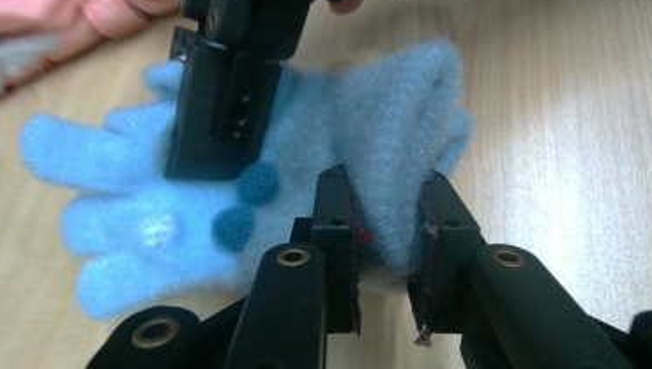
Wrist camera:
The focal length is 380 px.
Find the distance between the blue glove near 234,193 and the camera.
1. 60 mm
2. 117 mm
2. 117 mm
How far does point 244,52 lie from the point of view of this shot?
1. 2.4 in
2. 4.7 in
2. 4.7 in
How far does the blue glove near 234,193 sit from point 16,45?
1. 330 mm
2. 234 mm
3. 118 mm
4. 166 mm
4. 166 mm
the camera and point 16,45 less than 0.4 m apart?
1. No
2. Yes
2. Yes
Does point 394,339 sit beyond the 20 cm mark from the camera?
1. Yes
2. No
2. No
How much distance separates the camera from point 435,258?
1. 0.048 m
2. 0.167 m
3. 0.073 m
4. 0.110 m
3. 0.073 m
